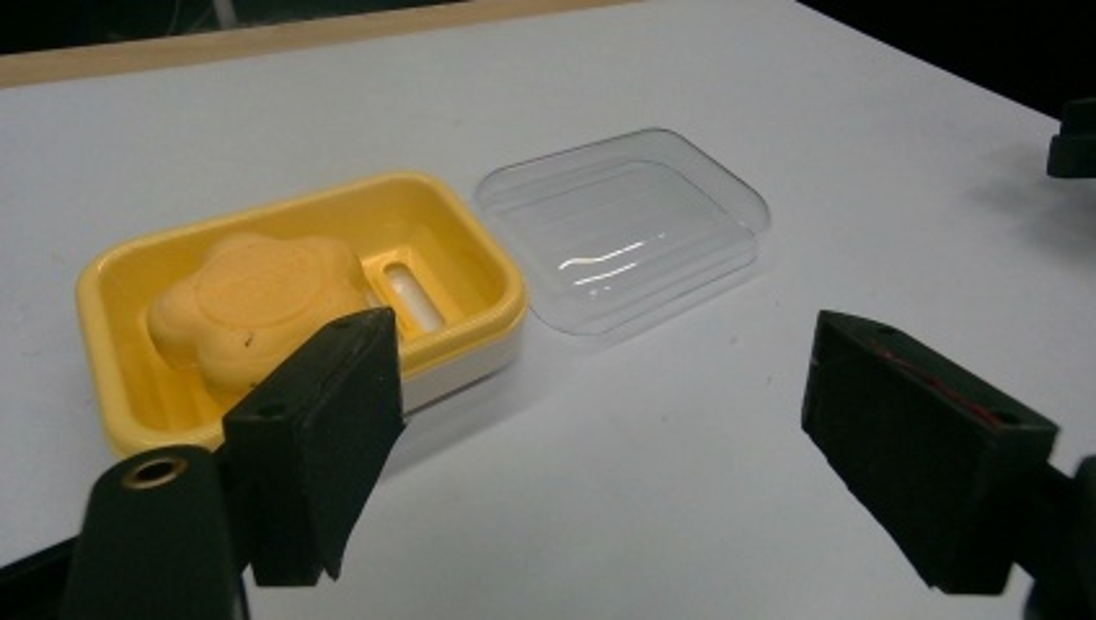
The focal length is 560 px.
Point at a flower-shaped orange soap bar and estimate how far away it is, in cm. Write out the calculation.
Pixel: (252, 303)
Edges: (168, 361), (341, 243)
Span in the image = √((341 − 168)² + (361 − 243)²) = 209 px
Real span ≈ 6.1 cm
Depth = focal length × real span / span in the image = 560 × 6.1 / 209 = 16.3 cm
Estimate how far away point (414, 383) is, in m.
0.179
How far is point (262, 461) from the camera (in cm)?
6.4
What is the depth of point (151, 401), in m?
0.166
